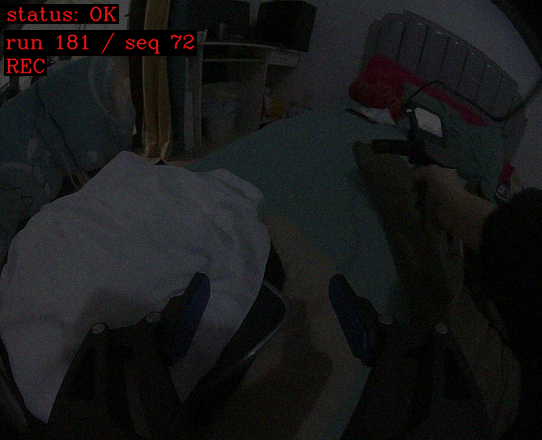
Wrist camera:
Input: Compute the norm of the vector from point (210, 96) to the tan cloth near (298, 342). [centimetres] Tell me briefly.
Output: Roughly 137.8 cm in a straight line.
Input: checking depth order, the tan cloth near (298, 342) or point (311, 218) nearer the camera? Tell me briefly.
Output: Closer: the tan cloth near (298, 342)
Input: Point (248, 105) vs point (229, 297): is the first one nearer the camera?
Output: no
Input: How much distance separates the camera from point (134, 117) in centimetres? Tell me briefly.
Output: 47.0 cm or so.
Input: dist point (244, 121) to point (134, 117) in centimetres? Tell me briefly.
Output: ~102.7 cm
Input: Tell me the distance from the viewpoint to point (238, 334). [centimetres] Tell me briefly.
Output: Depth: 10.8 cm.
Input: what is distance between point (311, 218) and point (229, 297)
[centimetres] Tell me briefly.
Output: Estimated: 20.7 cm.
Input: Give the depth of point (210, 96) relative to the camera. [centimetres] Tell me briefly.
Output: Roughly 112.0 cm from the viewpoint.
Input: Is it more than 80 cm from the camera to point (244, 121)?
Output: yes
